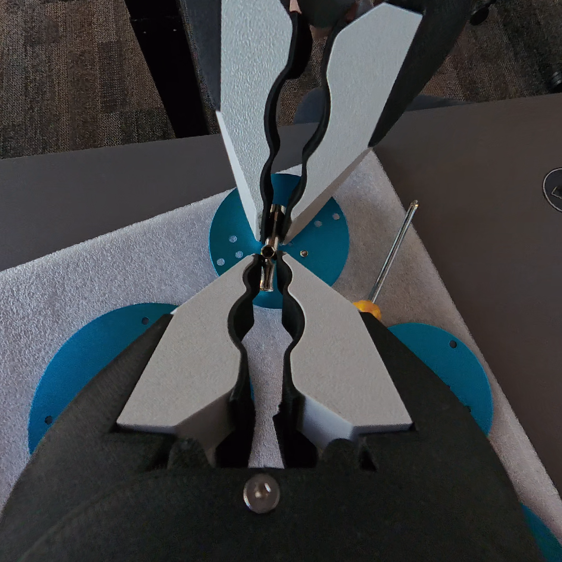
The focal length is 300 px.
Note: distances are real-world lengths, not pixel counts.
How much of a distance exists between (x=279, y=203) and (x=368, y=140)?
2.64 inches

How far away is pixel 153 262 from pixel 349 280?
0.120 metres

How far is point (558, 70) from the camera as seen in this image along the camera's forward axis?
109.4 centimetres

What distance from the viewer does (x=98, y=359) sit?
165 mm

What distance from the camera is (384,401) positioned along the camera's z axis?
0.227 feet

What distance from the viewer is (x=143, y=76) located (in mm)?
1044

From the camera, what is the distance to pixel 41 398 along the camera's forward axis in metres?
0.159

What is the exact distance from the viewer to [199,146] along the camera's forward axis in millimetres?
204

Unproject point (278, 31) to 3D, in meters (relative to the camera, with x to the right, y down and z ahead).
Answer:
(-0.001, -0.084, 0.103)

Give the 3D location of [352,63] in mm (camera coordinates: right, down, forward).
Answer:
(25, -76, 107)

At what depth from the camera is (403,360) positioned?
80 mm

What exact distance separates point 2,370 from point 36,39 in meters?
1.467

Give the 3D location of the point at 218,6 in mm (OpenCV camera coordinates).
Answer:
(-21, -91, 100)

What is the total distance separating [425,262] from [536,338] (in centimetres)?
7.8

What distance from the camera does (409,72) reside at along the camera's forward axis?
0.106 metres

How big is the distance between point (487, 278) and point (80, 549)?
0.222m

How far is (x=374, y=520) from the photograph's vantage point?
47mm
